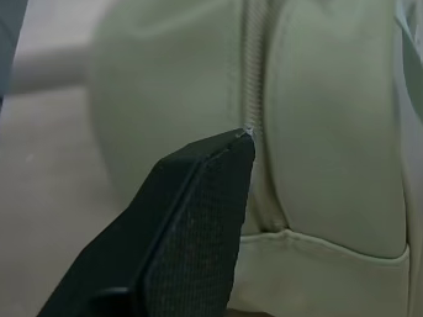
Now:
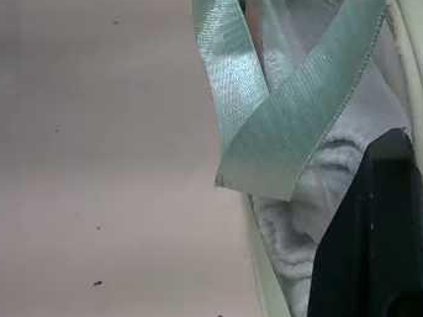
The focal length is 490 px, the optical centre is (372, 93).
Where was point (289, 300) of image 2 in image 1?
out of view
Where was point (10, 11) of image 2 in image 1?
[9, 236]
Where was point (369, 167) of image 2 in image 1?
on the gripper
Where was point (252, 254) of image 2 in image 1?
out of view
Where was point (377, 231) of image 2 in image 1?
on the gripper
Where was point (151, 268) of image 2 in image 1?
out of view
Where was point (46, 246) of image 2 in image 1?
out of view
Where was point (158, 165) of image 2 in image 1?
out of view
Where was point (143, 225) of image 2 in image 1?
out of view
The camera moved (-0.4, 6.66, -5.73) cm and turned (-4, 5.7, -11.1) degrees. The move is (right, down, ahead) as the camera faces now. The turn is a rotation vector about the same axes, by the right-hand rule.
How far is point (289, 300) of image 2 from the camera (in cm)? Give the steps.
Same point in image 1: out of view, so can't triangulate
Depth ≈ 18.2 cm
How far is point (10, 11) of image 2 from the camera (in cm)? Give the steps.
Same point in image 1: (9, 236)
Lens distortion: too large to triangulate
Depth ≈ 29.1 cm
